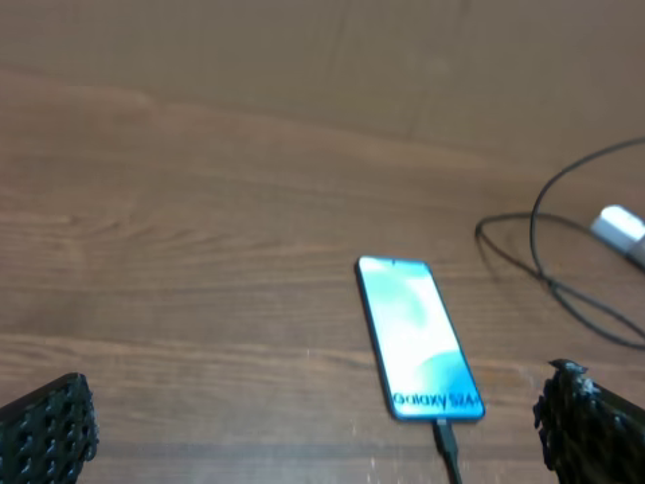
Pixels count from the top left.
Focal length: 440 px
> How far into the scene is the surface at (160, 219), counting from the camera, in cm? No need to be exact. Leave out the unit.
39
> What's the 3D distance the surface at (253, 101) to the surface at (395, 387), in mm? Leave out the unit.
417
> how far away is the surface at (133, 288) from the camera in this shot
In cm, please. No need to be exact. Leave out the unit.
33
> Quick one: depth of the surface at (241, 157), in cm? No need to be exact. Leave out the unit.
50
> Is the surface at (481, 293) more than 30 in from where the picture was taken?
no
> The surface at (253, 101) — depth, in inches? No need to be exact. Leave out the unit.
23
